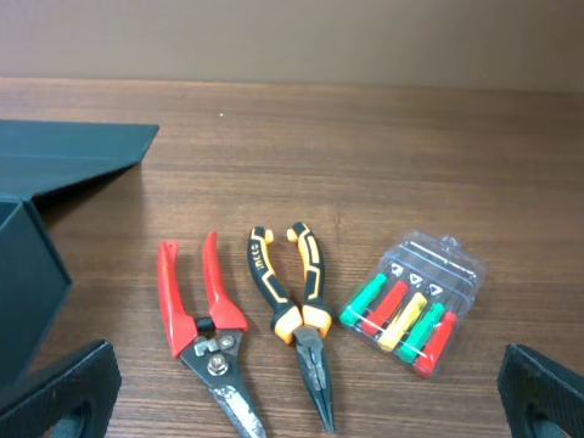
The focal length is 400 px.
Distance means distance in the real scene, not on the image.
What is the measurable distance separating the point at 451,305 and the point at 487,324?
0.102 feet

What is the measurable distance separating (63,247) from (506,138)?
0.499 meters

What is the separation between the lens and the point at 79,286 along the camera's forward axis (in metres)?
0.299

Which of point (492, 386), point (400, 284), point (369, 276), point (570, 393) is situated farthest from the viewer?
point (369, 276)

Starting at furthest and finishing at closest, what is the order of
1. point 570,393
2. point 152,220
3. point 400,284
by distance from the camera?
point 152,220, point 400,284, point 570,393

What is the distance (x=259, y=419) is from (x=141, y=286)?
13.5 centimetres

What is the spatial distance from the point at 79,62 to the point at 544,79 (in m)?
0.689

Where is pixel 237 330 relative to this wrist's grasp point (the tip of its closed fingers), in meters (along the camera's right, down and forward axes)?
(-0.040, 0.039, 0.167)

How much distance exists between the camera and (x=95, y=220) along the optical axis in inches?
13.91

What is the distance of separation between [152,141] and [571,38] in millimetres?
590

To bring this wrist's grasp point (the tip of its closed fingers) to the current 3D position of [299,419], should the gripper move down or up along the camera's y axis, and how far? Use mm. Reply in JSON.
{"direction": "down", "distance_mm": 82}

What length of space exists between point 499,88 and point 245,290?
20.77 inches

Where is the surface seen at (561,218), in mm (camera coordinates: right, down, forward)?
(264, -1, 372)

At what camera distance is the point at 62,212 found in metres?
0.361

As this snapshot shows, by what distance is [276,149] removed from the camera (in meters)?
0.451

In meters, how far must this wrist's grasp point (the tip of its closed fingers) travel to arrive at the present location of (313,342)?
0.159

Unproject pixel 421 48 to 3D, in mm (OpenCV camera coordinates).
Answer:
(186, -245, 554)

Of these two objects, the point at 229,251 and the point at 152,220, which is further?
the point at 152,220

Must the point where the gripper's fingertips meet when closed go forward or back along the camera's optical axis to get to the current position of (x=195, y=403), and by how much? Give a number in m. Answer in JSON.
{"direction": "forward", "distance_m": 0.141}

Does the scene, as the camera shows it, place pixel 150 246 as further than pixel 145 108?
No

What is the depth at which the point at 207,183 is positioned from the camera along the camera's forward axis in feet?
1.311

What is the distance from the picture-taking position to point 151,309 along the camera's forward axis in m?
0.285

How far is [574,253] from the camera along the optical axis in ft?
1.104

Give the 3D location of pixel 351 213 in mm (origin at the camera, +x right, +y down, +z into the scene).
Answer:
(56, -5, 370)

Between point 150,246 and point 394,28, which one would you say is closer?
point 150,246

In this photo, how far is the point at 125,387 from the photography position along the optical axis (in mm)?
242

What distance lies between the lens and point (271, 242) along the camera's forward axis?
339 mm
